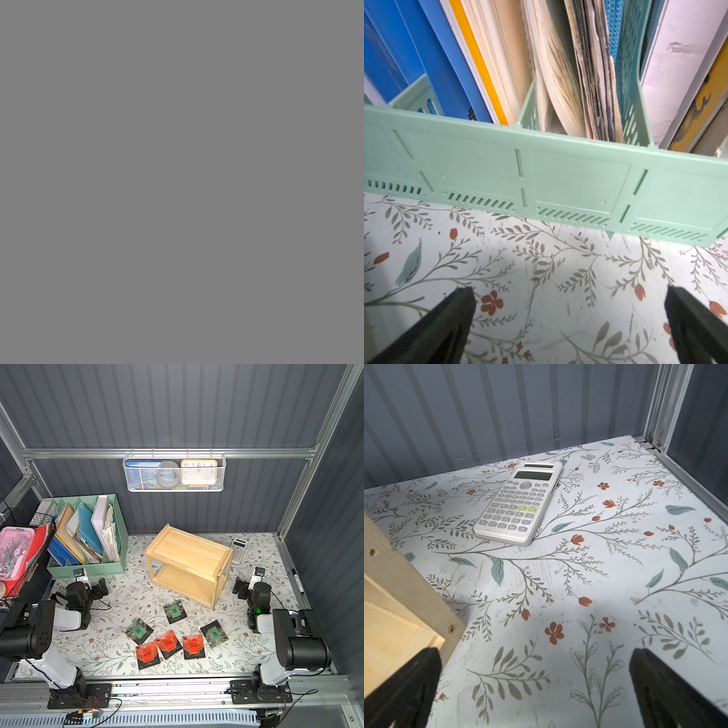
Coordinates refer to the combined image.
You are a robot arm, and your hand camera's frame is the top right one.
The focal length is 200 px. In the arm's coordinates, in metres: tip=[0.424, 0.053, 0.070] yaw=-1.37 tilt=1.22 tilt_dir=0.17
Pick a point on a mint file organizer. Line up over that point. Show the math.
Mint file organizer: pixel (560, 180)
Where the gripper would land: (560, 325)
Gap right in the picture: about -0.004 m
Gap up in the picture: about 0.073 m
Picture right, in the arm's axes = (cos(yaw), sin(yaw)) = (cos(-1.37), sin(-1.37)) = (0.199, -0.980)
Picture up, in the arm's axes = (-sin(yaw), cos(yaw)) = (0.980, 0.199)
Move = gap right * picture right + gap up * picture up = -0.004 * (0.199, -0.980) + 0.073 * (0.980, 0.199) = (0.071, 0.018) m
Target = tip + move = (0.424, 0.053) + (0.071, 0.018) = (0.495, 0.071) m
Distance to move = sqrt(0.071^2 + 0.018^2) = 0.073 m
Lined up before moving (within 0.02 m)? 0.073 >= 0.02, so no
